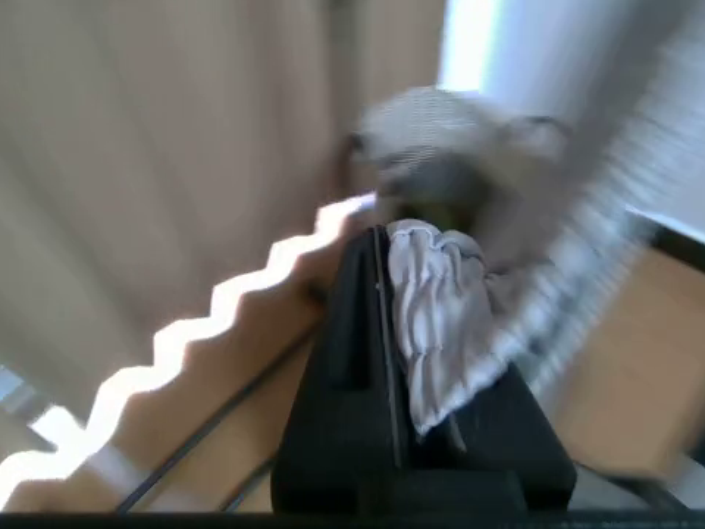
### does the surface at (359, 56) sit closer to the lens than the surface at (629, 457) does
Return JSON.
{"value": false}

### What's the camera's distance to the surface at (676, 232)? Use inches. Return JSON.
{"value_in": 51.8}

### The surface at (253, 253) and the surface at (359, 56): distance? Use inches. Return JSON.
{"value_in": 21.9}

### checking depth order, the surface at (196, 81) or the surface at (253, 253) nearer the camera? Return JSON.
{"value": "surface at (196, 81)"}

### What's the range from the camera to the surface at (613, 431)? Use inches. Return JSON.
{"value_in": 40.5}

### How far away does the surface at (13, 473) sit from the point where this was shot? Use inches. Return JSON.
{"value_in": 41.5}

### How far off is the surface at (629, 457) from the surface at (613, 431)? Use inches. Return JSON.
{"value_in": 2.3}

